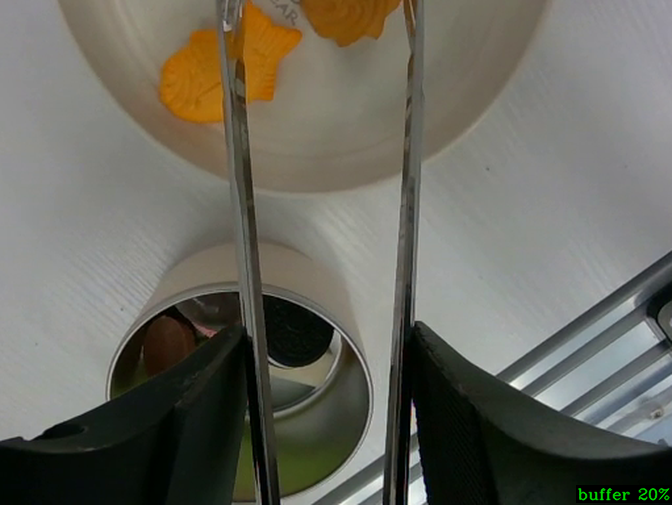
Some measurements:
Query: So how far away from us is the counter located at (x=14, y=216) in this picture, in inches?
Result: 9.8 in.
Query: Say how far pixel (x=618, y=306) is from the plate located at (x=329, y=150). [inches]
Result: 7.3 in.
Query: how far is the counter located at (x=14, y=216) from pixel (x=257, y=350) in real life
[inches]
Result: 6.8 in.
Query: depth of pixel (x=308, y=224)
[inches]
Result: 10.3 in.
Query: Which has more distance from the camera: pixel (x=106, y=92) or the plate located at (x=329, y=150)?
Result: The plate located at (x=329, y=150).
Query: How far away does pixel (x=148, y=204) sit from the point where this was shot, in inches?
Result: 9.9 in.
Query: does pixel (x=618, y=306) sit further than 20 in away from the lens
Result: No.
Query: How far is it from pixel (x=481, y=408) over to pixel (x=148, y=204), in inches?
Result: 8.2 in.
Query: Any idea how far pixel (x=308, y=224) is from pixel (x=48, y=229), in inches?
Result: 5.1 in.
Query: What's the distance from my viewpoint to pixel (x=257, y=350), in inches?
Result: 6.0 in.
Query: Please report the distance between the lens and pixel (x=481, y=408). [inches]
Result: 3.3 in.
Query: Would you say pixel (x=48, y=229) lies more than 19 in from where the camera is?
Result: No.
